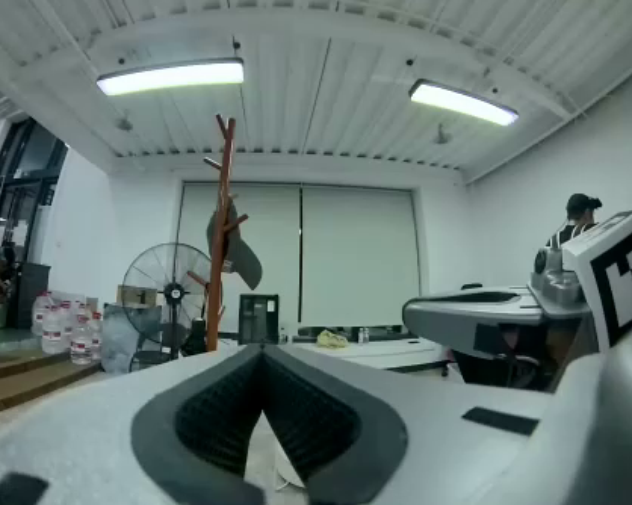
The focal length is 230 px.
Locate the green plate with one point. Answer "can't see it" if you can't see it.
can't see it
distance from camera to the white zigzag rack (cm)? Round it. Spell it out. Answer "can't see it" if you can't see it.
can't see it
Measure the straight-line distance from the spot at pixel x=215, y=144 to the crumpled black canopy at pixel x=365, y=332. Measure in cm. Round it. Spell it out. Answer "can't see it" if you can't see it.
can't see it
